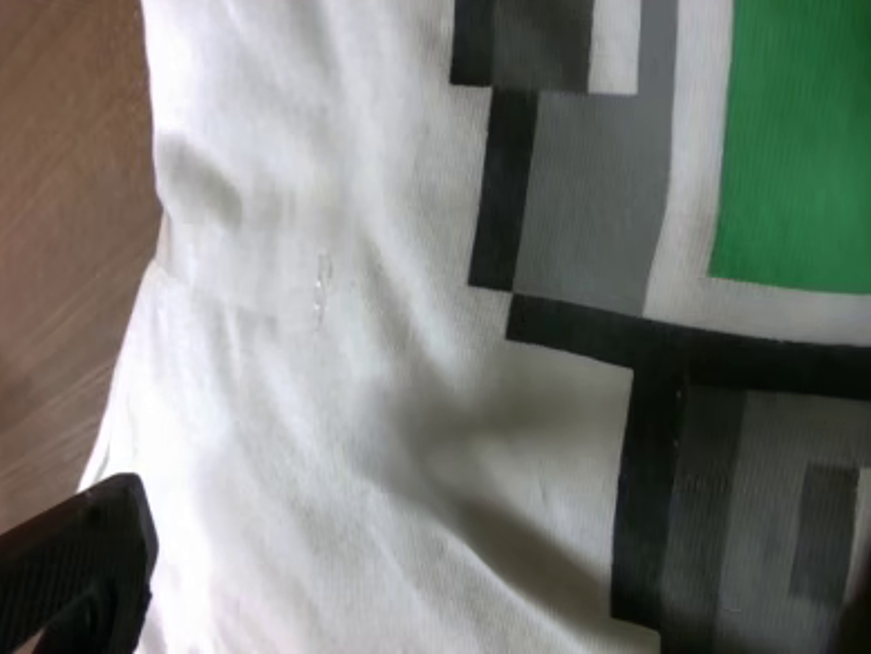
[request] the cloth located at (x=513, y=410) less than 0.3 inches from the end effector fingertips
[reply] No
